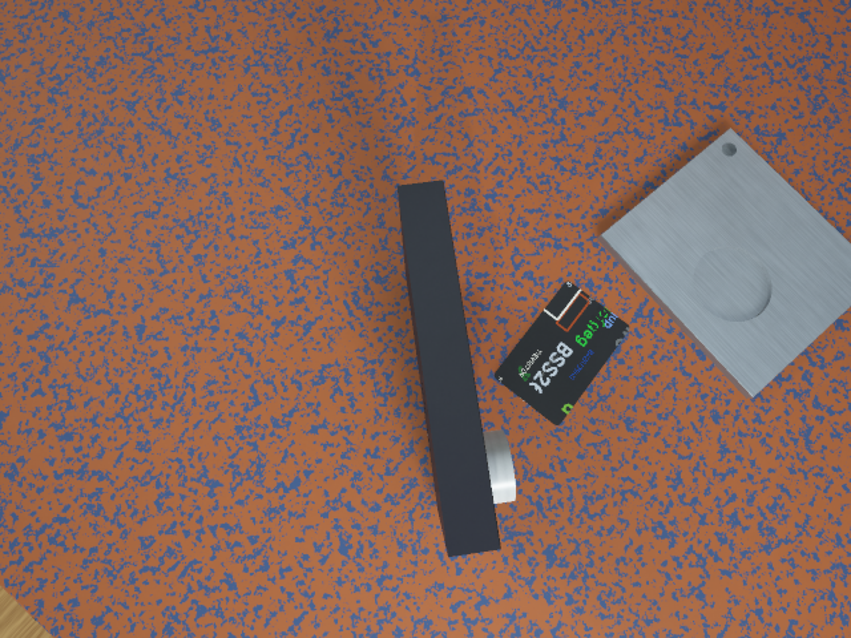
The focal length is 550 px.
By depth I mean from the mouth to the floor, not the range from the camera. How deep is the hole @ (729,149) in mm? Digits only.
6
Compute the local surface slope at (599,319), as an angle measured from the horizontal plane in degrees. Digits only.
0
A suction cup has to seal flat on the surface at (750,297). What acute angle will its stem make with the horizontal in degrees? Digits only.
90
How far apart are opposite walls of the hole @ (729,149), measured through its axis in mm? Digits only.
11
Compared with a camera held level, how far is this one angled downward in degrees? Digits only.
78
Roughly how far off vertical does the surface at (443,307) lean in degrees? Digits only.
90
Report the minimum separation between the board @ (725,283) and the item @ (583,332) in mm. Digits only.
26
